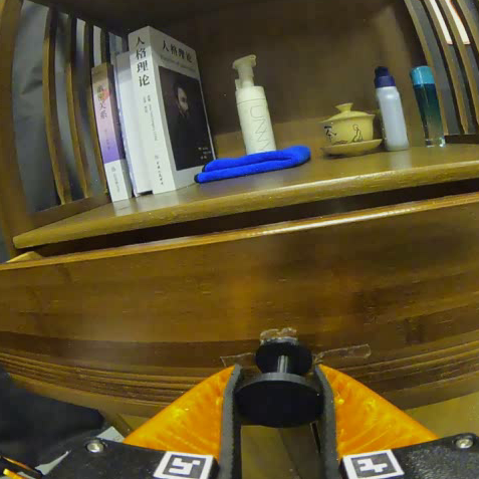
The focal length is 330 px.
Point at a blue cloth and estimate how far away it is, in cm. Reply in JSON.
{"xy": [229, 168], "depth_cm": 47.4}
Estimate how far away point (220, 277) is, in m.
0.159
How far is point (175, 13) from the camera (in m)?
0.452
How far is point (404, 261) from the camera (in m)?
0.149
